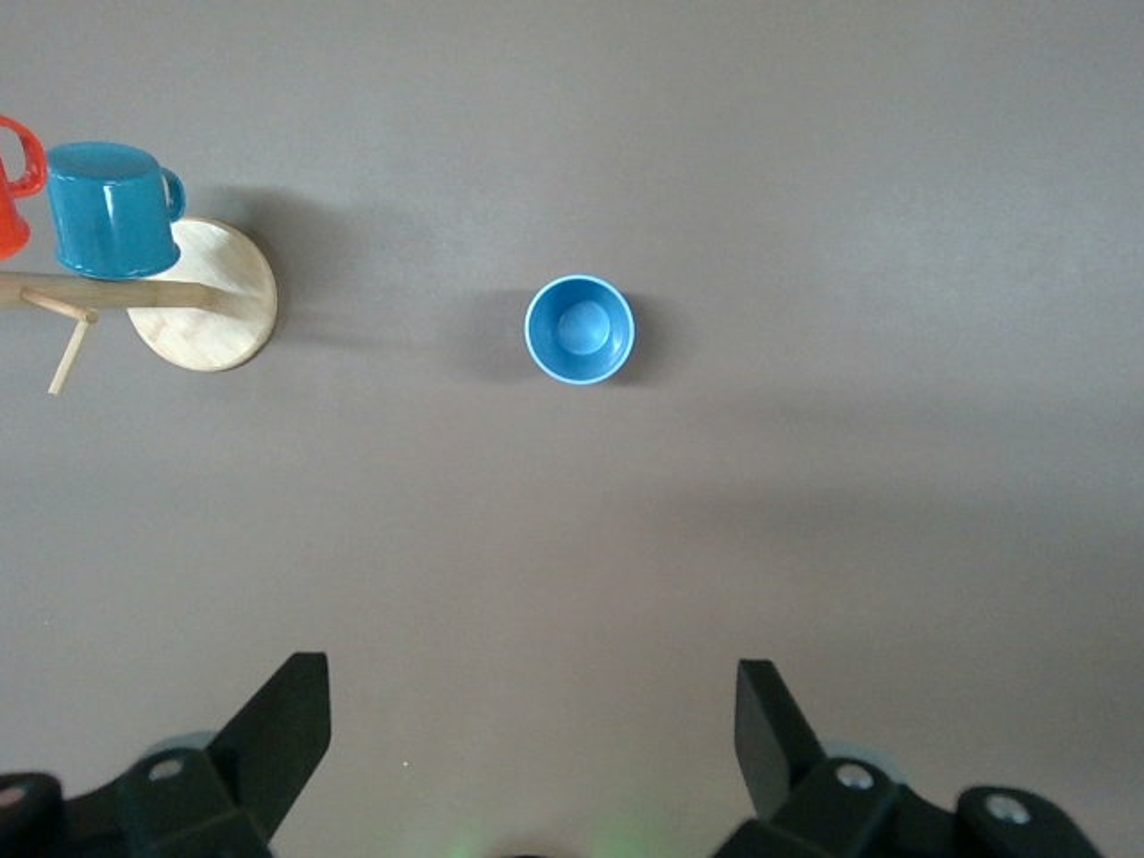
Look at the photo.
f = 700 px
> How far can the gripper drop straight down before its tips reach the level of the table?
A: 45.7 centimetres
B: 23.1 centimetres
A
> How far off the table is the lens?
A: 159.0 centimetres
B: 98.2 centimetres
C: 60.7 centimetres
C
